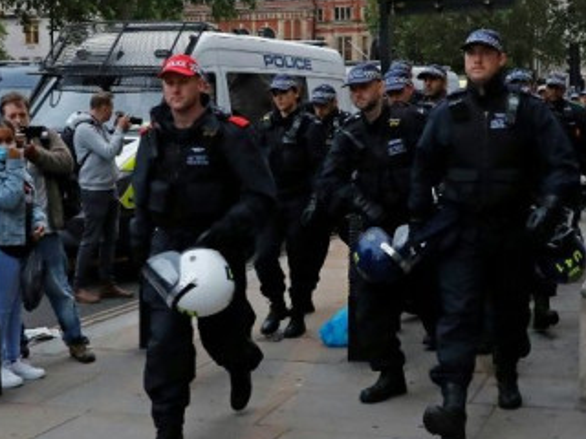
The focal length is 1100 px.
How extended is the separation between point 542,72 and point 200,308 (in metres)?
73.3

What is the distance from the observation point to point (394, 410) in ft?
19.9

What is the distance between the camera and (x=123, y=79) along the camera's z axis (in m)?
13.0

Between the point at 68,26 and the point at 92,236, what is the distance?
15.2 ft

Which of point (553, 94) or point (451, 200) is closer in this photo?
point (451, 200)

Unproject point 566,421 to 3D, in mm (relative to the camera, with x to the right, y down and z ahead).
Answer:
(1399, 1033, 5723)

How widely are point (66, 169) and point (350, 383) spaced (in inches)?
109

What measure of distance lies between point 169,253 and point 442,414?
1.50 metres

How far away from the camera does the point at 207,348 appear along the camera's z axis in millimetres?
5728

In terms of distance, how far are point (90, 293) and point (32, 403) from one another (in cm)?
398

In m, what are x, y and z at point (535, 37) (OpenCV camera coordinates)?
(14.25, -10.72, 64.90)

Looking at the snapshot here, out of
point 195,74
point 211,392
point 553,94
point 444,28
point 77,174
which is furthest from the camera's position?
point 444,28

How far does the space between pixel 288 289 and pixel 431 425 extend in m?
4.11

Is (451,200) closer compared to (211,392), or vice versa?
(451,200)

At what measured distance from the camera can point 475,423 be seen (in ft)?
18.8

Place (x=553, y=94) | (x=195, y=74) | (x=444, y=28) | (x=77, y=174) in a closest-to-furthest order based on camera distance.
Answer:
(x=195, y=74) < (x=77, y=174) < (x=553, y=94) < (x=444, y=28)

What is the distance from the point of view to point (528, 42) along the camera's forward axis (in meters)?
64.5

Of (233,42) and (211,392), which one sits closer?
(211,392)

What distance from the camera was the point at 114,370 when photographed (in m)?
7.11

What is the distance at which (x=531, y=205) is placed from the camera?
5767mm

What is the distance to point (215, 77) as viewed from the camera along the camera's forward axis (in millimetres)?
13509

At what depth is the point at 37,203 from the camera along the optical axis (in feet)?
25.2

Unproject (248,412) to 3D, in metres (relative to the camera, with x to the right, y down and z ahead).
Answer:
(-0.25, 1.06, 6.10)
